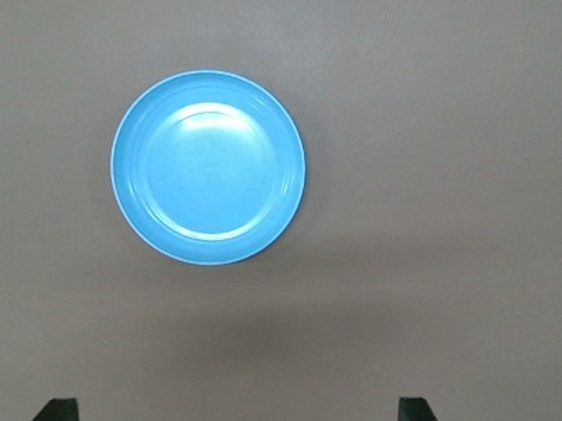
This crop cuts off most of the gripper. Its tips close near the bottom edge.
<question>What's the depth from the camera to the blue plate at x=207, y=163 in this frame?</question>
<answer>Looks like 56.1 centimetres.</answer>
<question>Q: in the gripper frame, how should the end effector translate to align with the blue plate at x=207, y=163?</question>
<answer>6.1 centimetres to the left and 7.0 centimetres up, then it's aligned.</answer>
